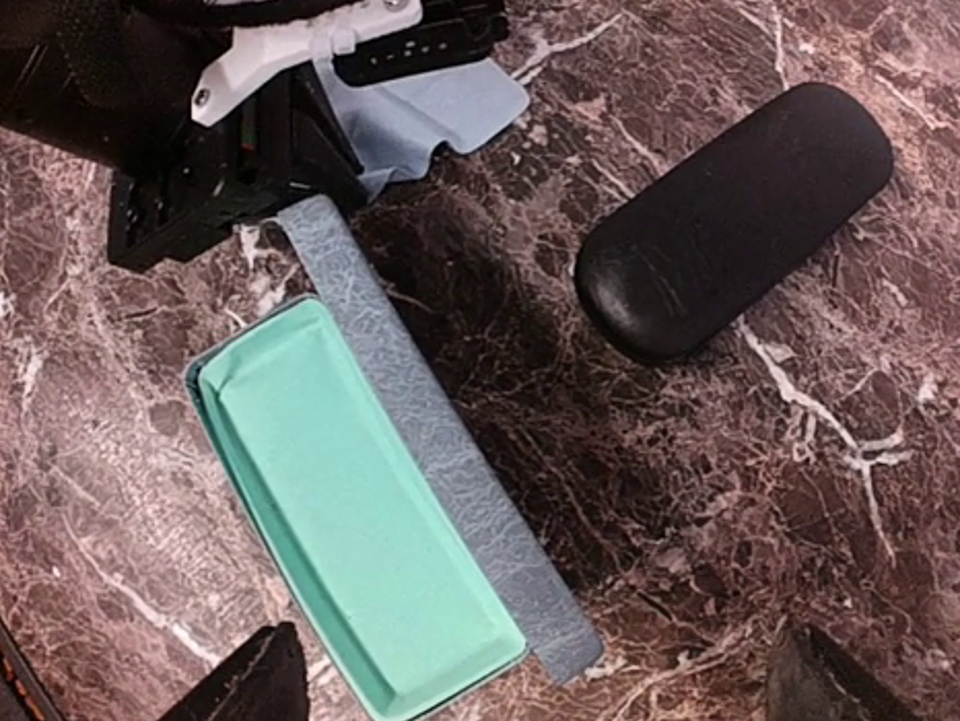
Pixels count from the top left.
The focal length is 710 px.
Query: Sighting down the gripper, is the pale blue cleaning cloth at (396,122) within 0.04 metres of that line?
Result: No.
Query: What's the approach-axis offset to the pale blue cleaning cloth from the fingertips? No need to be exact.
Result: About 0.24 metres.
